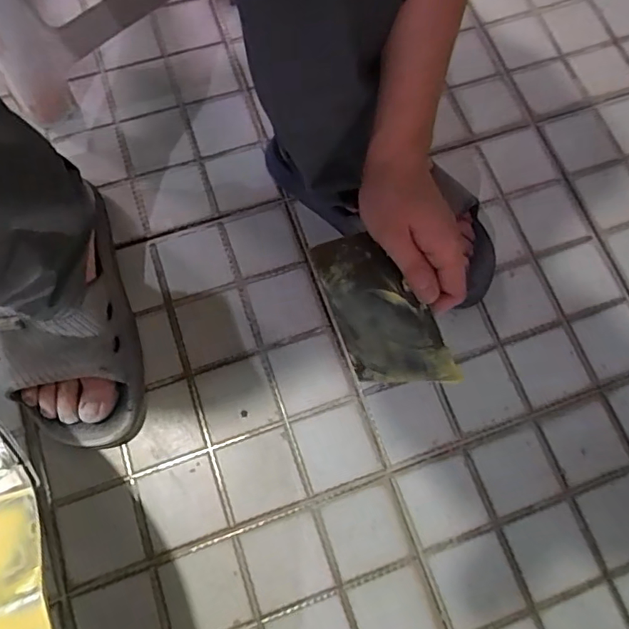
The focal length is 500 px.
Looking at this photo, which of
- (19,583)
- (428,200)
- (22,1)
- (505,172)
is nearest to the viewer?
(19,583)

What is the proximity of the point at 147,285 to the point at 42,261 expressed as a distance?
13.3 centimetres

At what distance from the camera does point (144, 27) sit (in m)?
0.606

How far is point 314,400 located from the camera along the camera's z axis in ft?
1.601

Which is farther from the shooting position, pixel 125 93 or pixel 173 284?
pixel 125 93

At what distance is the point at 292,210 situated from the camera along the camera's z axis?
21.46 inches

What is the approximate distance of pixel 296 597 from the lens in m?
0.444

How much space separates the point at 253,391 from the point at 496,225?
0.312 m

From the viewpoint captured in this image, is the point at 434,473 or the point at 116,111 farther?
the point at 116,111

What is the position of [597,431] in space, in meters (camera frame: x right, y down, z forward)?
(0.285, 0.117, 0.504)

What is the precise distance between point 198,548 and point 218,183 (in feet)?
1.197

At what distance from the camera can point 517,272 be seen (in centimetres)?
52.6

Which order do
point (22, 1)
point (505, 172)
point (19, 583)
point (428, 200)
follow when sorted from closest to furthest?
1. point (19, 583)
2. point (428, 200)
3. point (22, 1)
4. point (505, 172)

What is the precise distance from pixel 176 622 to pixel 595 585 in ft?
1.251

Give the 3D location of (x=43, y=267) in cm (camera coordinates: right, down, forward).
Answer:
(-20.9, -3.7, 39.3)

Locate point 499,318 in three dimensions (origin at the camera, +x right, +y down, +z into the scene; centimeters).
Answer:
(19.2, 0.4, 52.1)

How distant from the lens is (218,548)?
0.451 m

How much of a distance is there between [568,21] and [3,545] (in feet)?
2.587

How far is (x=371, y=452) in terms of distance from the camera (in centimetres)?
47.9

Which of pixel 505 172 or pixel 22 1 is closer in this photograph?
pixel 22 1

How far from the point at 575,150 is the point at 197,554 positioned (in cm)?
55.6

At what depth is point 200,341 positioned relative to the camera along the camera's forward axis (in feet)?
1.646

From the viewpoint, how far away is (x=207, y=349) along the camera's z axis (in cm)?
49.9
